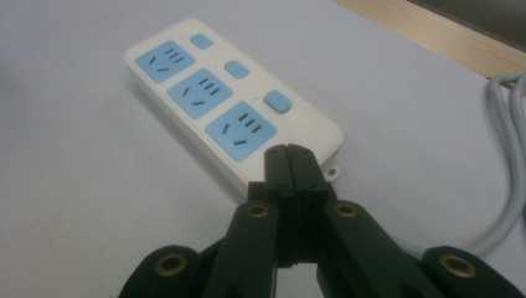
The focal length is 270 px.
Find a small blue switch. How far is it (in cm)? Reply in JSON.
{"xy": [277, 99], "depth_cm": 18.1}
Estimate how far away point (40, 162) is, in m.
0.188
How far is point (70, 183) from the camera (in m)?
0.181
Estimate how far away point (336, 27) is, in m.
0.269
